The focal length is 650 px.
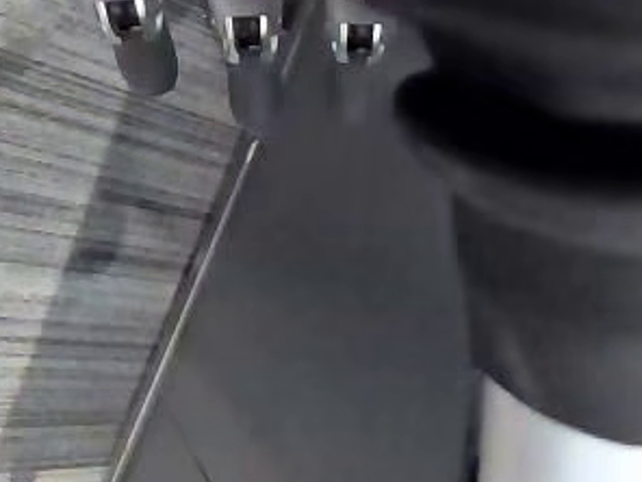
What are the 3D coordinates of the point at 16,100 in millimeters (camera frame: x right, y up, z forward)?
(-282, 131, 609)

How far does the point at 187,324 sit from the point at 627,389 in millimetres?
488

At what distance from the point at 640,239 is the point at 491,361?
0.02m

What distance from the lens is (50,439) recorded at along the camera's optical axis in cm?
81.8

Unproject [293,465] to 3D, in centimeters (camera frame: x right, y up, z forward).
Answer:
(-1.6, -13.3, 40.1)

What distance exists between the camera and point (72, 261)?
0.72m

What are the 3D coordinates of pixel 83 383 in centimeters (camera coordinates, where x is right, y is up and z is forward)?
(-28.4, -16.8, 80.7)

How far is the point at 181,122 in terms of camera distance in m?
0.71

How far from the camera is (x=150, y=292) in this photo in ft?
2.62

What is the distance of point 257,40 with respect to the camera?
0.499 feet

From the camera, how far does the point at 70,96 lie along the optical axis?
2.077ft

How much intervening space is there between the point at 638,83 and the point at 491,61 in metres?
0.01

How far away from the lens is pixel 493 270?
0.07 meters

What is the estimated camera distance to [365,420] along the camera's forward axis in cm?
36.3

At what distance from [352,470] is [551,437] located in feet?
1.09

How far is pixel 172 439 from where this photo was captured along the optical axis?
50.9 cm
